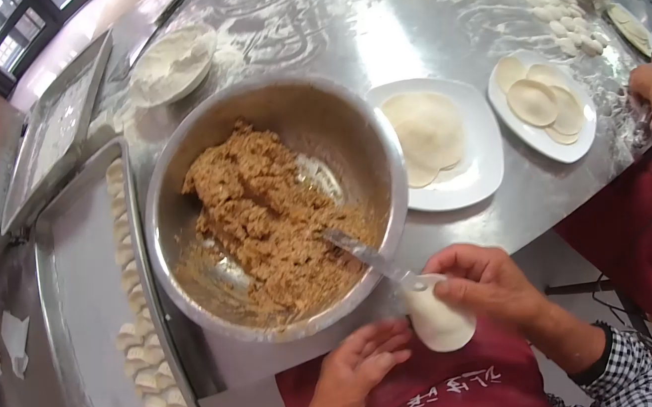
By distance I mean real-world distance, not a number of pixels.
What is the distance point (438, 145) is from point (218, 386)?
42.0cm

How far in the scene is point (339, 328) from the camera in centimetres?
33.0

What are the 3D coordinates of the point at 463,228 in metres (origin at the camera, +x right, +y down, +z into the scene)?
(0.159, 0.029, 0.331)

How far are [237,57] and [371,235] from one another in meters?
0.360

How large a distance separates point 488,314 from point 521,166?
0.217 metres

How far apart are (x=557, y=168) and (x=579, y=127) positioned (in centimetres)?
8.1

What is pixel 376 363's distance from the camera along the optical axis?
0.233m

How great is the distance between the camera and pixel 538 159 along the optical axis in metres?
0.329

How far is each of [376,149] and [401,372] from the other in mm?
266

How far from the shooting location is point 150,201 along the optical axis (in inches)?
12.28

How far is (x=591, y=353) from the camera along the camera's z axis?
0.602 ft

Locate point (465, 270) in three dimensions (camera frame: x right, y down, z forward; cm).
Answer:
(12.5, 6.1, 25.1)

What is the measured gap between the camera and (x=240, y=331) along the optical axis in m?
0.259

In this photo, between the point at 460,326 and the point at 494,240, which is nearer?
the point at 460,326

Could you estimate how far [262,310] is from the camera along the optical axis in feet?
0.991

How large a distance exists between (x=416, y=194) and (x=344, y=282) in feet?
0.425

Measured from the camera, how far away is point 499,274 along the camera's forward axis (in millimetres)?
221

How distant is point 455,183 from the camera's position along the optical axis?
1.101 feet

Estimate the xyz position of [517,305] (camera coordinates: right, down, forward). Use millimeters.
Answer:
(156, 83, 204)
